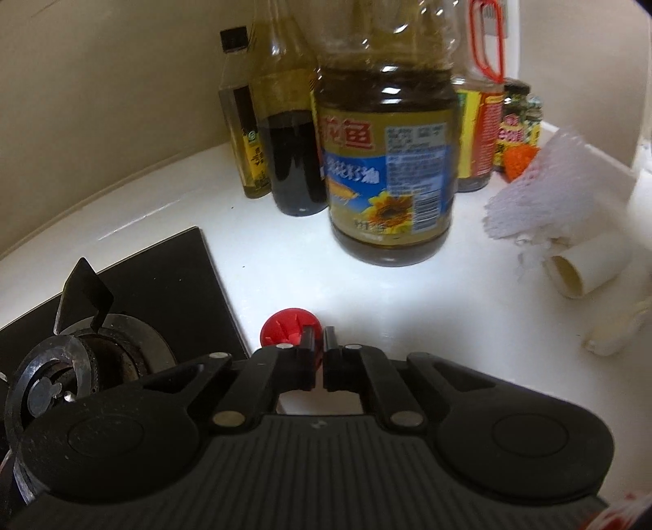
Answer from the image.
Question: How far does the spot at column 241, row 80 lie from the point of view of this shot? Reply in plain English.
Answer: Looks like 9.7 in.

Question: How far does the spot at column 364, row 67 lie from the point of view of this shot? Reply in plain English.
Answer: Looks like 6.1 in.

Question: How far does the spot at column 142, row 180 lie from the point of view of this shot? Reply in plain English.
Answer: Looks like 13.1 in.

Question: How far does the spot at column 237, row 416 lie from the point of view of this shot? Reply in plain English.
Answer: Looks like 2.4 in.

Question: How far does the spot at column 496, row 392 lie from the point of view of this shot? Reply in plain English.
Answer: Looks like 2.5 in.

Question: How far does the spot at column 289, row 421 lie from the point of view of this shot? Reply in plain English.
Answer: Looks like 2.3 in.

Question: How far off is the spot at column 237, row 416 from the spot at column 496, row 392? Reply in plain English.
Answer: That's roughly 2.5 in.

